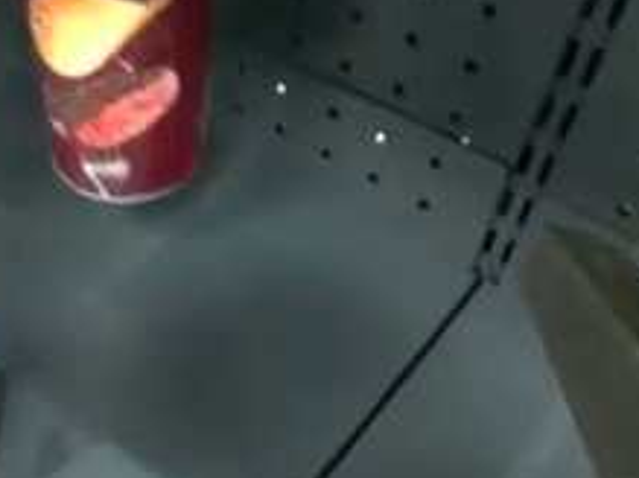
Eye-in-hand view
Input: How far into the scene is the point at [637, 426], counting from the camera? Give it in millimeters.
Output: 104 mm
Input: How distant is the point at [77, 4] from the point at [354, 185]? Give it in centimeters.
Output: 18.4 cm
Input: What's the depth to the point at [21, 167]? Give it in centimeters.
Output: 45.8 cm
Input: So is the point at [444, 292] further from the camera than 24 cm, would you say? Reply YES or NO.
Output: YES
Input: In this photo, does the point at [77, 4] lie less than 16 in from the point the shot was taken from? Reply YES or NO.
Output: YES
